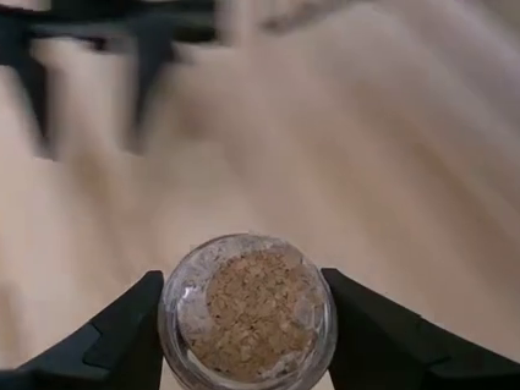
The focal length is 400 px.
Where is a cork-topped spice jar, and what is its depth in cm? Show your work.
Location: (246, 313)
Edge pixels: (169, 362), (326, 283)
Size in pixels = √((326 - 169)² + (362 - 283)²) = 176 px
Real size ≈ 3.6 cm
Distance = focal length · real size / size in pixels = 400 · 3.6 / 176 = 8.2 cm
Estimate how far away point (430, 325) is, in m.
0.073
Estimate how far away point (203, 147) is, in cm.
31.6
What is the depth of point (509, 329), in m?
0.223
